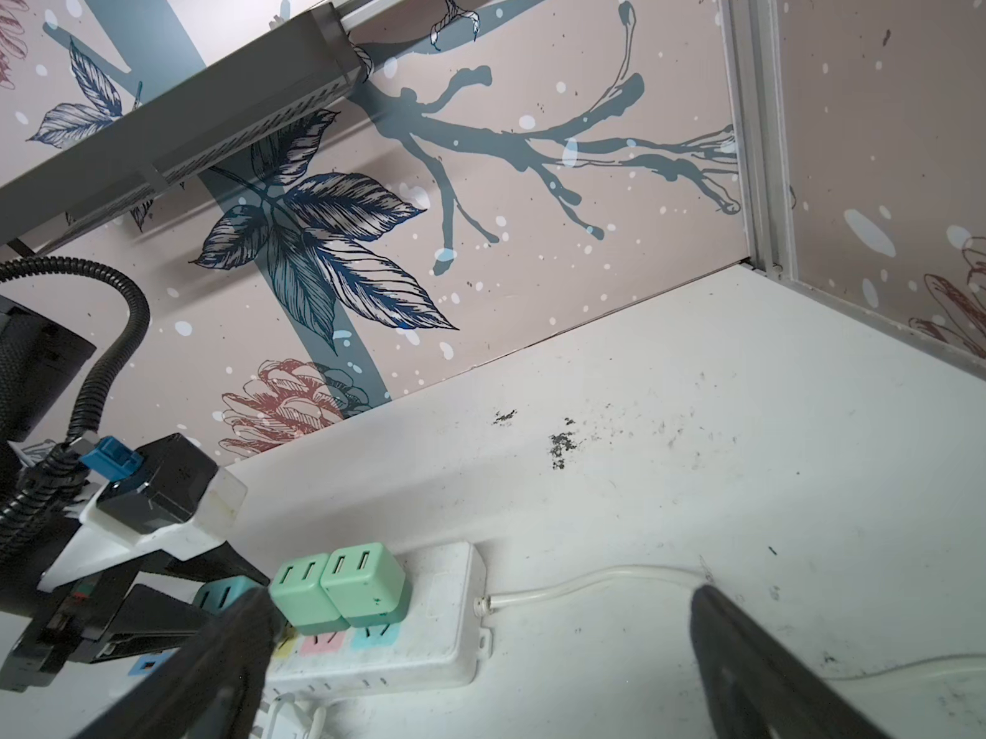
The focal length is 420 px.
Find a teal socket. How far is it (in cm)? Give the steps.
Position in the image: (365, 581)
Edge pixels: (325, 593), (406, 578)
Span in pixels = sqrt((406 - 325)^2 + (593 - 578)^2) = 82 px
Actual span: about 4.9 cm
Depth = focal length * actual span / span in pixels = 420 * 4.9 / 82 = 25.1 cm
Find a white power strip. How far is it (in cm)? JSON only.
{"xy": [427, 651], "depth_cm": 24.5}
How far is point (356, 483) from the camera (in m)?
0.48
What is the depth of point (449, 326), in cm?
62.6
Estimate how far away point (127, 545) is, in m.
0.19
